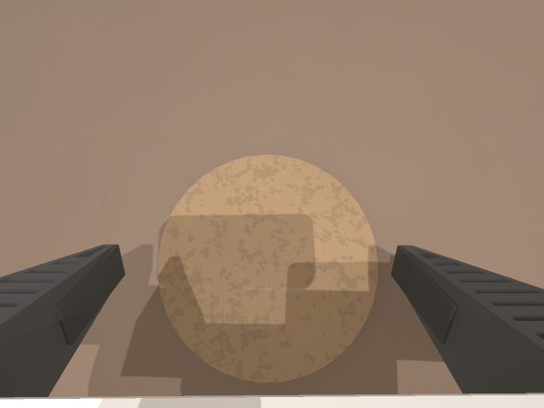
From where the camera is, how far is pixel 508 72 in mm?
133

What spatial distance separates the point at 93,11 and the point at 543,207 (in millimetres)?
276

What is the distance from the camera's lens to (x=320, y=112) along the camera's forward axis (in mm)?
138

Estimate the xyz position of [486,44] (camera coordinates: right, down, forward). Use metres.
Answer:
(0.110, -0.082, 0.137)

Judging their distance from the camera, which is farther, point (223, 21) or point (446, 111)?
point (223, 21)

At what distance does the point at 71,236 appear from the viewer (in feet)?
0.453

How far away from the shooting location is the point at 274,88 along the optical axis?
5.66 inches

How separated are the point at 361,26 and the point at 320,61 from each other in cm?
3.1

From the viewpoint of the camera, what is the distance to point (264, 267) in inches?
4.77

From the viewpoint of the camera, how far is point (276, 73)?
0.145 meters

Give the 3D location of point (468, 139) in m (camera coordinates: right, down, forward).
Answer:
(0.094, -0.031, 0.128)

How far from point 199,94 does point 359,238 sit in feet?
0.383

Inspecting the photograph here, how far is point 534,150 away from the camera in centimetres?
12.4

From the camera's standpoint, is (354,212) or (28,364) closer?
(28,364)

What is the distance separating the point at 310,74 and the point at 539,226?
128 millimetres

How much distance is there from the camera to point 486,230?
0.390 feet

